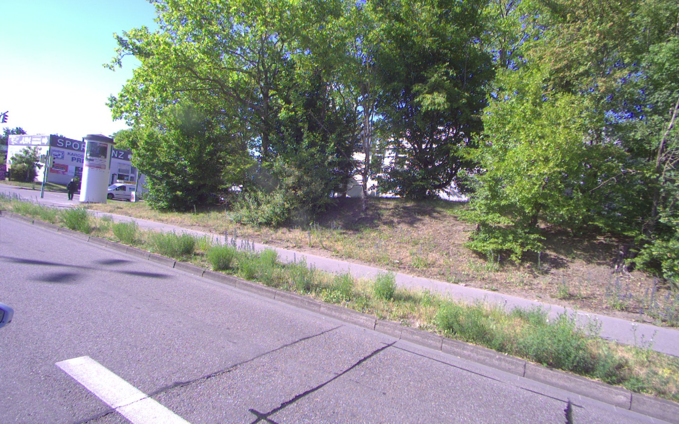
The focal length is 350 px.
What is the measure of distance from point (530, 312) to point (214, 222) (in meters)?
12.7

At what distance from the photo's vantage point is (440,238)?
11.6 meters

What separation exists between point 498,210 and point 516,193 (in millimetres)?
1816

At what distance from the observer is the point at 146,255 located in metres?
8.44

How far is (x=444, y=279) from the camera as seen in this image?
9010mm

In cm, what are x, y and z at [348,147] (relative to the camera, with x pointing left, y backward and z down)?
(-38, -1793, -369)

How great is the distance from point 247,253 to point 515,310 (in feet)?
20.0

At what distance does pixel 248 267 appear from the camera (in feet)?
22.3

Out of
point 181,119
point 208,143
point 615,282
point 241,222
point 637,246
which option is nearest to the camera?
point 615,282

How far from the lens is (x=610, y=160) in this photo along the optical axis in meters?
8.93

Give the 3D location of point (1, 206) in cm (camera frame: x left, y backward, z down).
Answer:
(1431, -1470, -60)

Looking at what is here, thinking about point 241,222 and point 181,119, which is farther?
point 181,119

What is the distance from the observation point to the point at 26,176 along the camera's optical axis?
42.8 m

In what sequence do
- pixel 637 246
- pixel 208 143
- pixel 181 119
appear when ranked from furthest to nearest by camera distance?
pixel 181 119
pixel 208 143
pixel 637 246

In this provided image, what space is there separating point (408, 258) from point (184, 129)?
12350mm

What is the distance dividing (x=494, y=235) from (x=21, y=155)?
65067 millimetres

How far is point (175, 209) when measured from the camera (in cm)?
1740

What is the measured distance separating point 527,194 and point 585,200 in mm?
1600

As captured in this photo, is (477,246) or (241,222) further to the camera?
(241,222)

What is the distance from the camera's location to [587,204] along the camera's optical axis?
29.9 ft

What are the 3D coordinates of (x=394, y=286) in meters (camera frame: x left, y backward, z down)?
(-0.96, -6.23, 1.12)

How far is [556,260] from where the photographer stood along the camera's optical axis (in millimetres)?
9594

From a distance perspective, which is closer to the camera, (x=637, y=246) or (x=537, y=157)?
(x=537, y=157)
